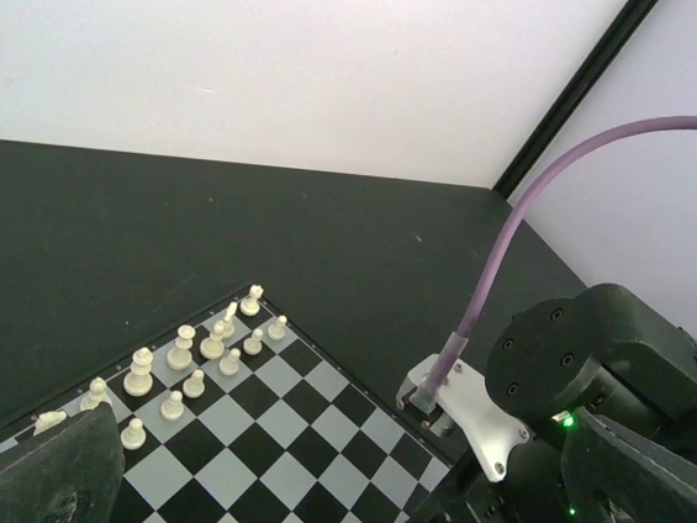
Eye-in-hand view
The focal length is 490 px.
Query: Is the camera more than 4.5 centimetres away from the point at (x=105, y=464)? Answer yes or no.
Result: Yes
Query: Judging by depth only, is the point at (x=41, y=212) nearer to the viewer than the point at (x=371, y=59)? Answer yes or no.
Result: Yes
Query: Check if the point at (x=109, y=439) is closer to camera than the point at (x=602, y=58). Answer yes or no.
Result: Yes
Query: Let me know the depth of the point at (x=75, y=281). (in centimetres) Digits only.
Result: 41.0
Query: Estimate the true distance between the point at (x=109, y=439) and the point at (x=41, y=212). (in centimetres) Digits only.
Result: 44.5
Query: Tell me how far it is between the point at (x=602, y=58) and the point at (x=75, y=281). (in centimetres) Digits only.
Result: 85.9
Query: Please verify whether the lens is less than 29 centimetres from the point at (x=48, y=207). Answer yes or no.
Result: No
